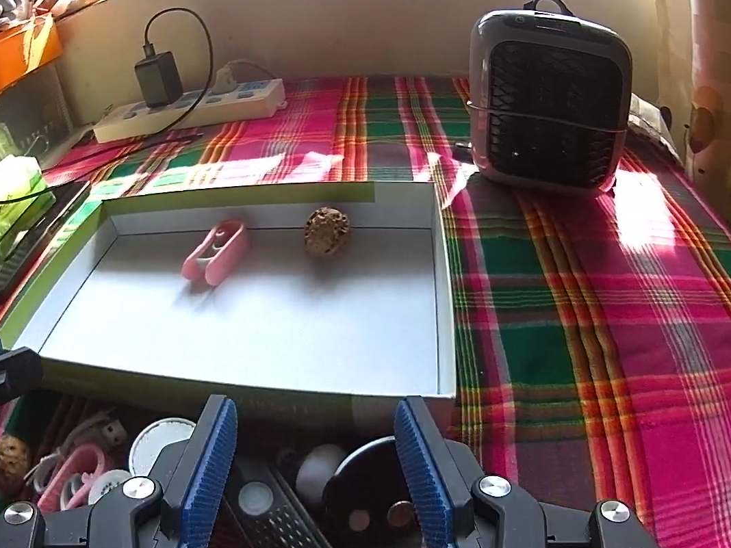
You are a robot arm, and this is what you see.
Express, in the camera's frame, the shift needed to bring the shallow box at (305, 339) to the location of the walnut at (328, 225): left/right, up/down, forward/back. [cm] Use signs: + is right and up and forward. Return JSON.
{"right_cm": 1.2, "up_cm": 6.2, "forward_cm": 2.1}
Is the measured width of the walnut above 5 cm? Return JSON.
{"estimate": false}
